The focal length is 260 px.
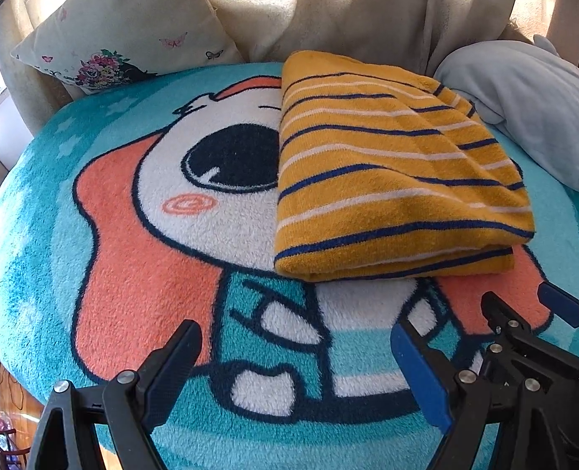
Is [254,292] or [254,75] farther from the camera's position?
[254,75]

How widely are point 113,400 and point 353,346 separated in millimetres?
130

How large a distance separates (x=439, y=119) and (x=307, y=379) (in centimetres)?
21.6

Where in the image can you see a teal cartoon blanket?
(68, 229)

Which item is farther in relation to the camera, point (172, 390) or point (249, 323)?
point (249, 323)

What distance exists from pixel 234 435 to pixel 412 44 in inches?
21.10

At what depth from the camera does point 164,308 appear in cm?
15.3

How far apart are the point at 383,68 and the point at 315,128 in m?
0.15

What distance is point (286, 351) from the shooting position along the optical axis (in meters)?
0.14

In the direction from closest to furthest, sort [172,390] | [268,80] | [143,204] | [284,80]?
[172,390], [143,204], [284,80], [268,80]

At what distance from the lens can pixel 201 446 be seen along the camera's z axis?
10.8 cm

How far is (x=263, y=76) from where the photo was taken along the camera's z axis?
0.963ft

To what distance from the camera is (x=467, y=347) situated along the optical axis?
0.14 metres

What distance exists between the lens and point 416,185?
0.431ft

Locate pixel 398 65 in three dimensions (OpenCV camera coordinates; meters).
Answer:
(0.190, -0.307, 0.355)

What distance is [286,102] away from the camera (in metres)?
0.19

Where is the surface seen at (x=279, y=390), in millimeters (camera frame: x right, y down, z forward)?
(-7, 90, 130)

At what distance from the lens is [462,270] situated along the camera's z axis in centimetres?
15.1
